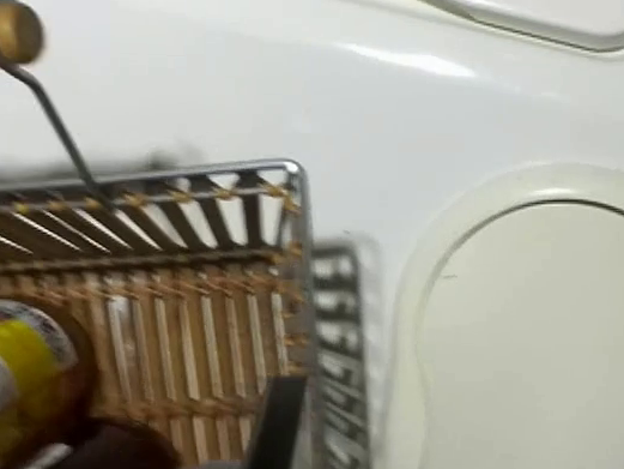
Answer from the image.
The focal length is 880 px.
Estimate the camera's range to the point at <90, 265>. Report lengths in centimetres. Number only. -> 45.9
Estimate the camera's range to the point at <268, 296>. Report lengths in centimetres. Number only. -> 44.6
Estimate the camera's range to the point at <223, 47>. Report lengths in centimetres. Number only. -> 44.0
Estimate the camera's range to the point at <501, 460>. Report lengths in centimetres. Number only. -> 42.6
